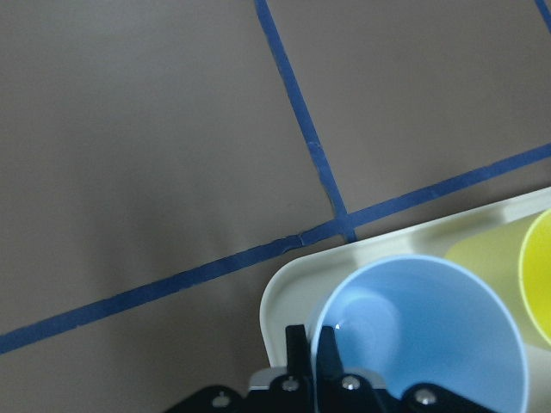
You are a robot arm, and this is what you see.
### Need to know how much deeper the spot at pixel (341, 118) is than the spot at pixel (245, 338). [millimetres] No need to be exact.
41 mm

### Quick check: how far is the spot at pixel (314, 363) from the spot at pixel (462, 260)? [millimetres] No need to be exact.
149 mm

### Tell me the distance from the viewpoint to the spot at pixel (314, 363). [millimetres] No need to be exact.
130 mm

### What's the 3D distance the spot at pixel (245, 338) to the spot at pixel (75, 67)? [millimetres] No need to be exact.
195 mm

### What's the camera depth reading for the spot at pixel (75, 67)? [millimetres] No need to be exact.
245 mm

